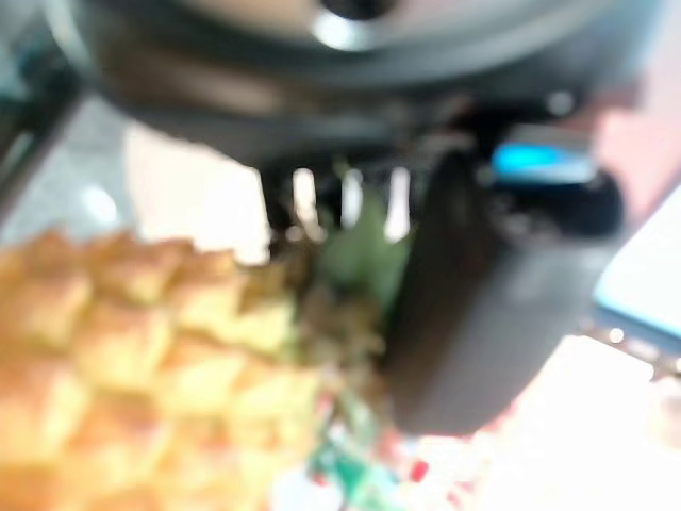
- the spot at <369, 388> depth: 6.9 cm
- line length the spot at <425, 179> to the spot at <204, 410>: 5.8 cm
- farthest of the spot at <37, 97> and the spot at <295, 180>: the spot at <37, 97>
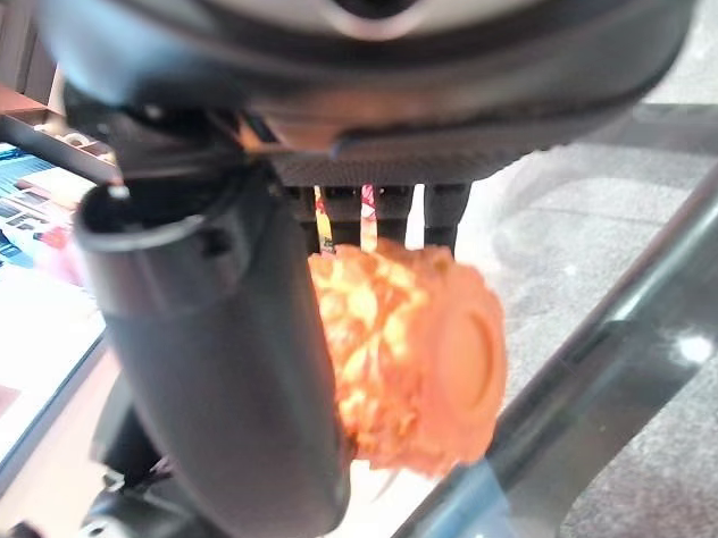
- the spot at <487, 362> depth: 10.0 cm
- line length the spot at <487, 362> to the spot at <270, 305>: 7.5 cm
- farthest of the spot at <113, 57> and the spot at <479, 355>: the spot at <479, 355>
